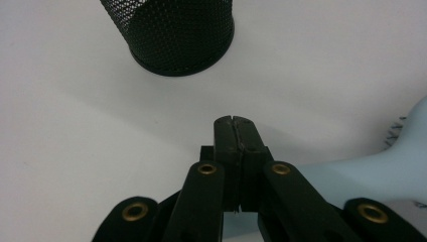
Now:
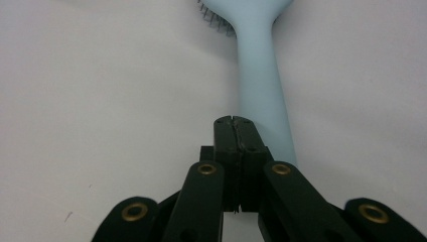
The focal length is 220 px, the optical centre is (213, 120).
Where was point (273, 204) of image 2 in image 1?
on the gripper
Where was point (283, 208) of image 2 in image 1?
on the gripper
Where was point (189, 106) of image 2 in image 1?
out of view
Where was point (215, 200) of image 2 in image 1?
on the gripper
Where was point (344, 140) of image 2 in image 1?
out of view
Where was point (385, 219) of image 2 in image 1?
on the gripper
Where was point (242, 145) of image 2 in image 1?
on the gripper
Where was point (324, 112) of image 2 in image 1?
out of view
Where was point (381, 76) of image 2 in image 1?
out of view
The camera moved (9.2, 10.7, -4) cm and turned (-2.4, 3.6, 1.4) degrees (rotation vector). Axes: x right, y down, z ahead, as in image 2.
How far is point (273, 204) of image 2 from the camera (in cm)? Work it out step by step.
Same point in image 1: it moves with the camera, so can't triangulate
Estimated depth ~ 6.0 cm
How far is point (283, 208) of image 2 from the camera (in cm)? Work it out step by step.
Same point in image 1: it moves with the camera, so can't triangulate
Estimated depth ~ 5.4 cm
